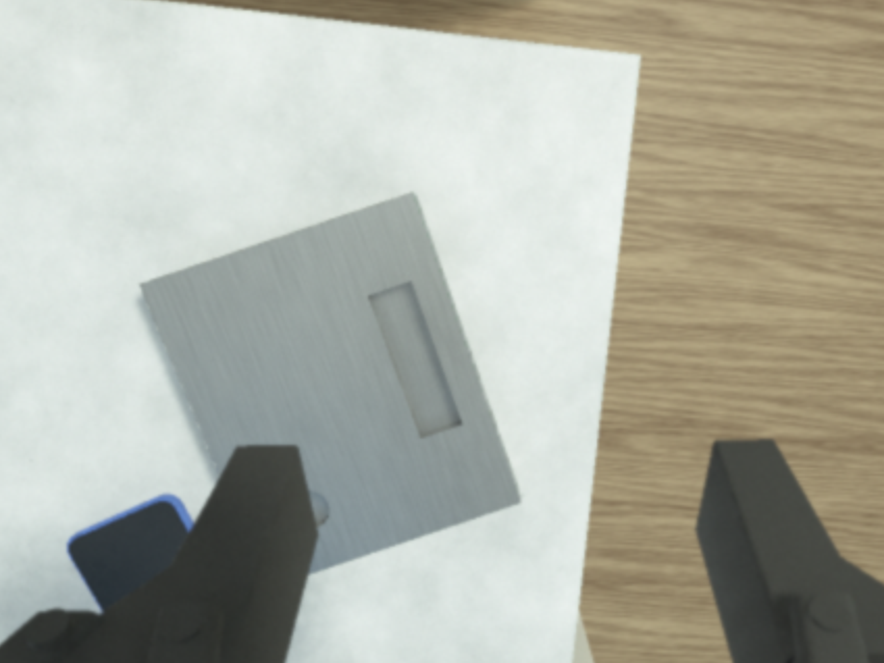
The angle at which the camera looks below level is 82 degrees.
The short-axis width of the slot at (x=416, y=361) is 25 millimetres.
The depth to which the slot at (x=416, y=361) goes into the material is 12 millimetres.
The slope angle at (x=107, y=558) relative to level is 0 degrees.
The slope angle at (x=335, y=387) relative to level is 0 degrees.
